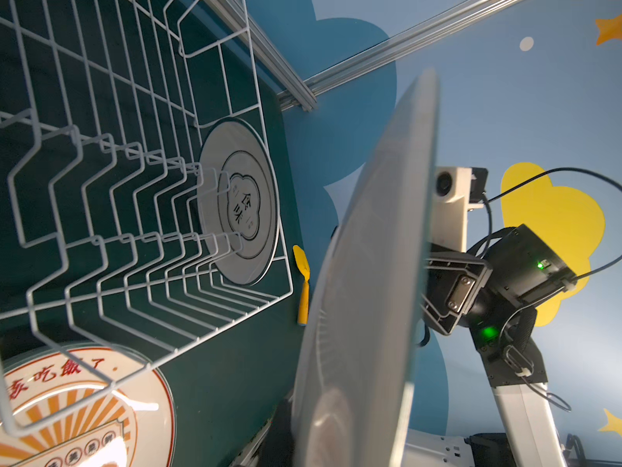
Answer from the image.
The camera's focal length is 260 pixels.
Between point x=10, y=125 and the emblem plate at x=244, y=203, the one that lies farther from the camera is the emblem plate at x=244, y=203.
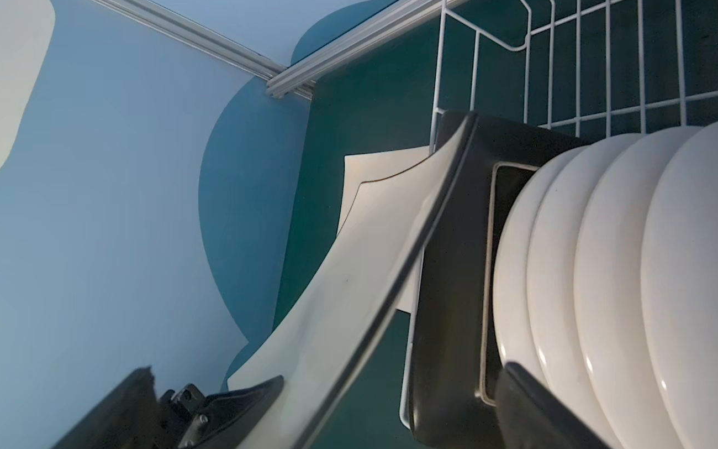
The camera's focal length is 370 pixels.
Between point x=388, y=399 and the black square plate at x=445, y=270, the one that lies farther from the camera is point x=388, y=399.
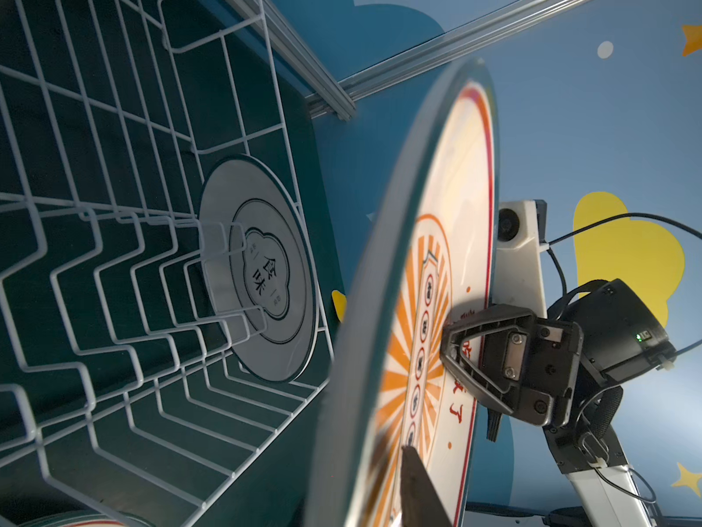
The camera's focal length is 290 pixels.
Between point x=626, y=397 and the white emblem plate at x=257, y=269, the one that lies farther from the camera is point x=626, y=397.
